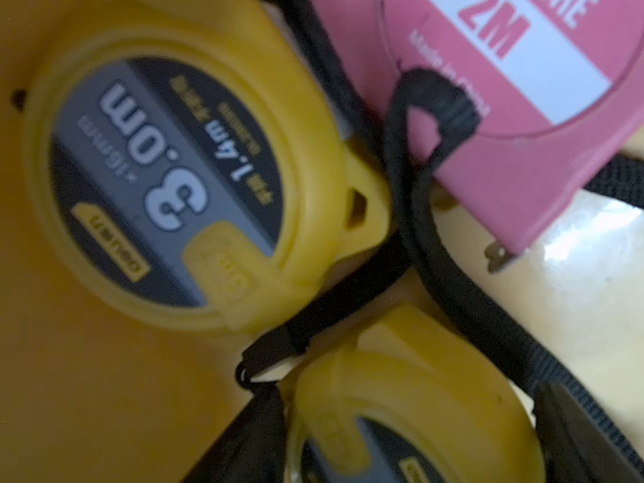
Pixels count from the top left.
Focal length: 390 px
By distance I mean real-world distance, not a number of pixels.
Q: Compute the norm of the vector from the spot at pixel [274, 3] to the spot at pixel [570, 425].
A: About 8.4 centimetres, straight-line.
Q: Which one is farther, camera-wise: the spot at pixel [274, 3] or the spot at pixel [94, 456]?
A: The spot at pixel [94, 456] is the more distant one.
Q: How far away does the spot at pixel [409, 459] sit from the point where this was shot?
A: About 7.5 centimetres.
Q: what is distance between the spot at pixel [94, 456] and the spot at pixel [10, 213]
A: About 4.8 centimetres.
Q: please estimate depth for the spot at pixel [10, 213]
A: 8.7 centimetres, roughly.
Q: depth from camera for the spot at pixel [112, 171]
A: Roughly 7.1 centimetres from the viewpoint.
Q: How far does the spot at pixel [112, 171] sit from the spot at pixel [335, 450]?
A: About 6.3 centimetres, straight-line.
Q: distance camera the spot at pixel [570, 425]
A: Depth: 6.5 centimetres.
